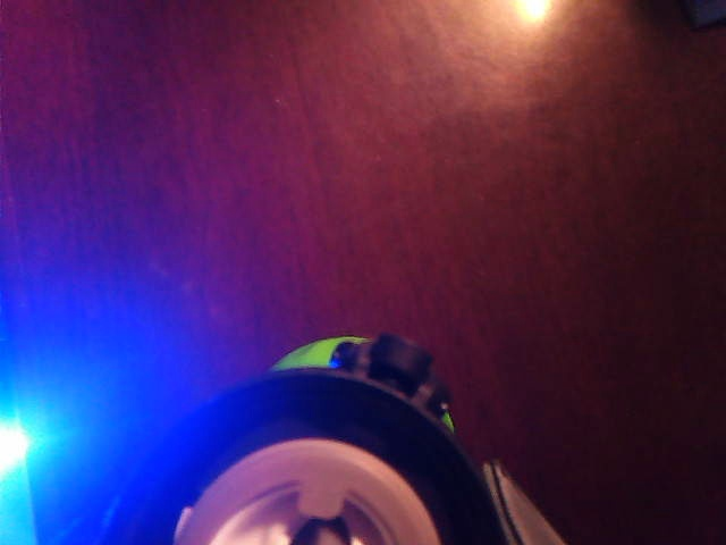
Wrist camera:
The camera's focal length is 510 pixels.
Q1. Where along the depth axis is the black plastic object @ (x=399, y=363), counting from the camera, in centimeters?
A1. 8.7 centimeters

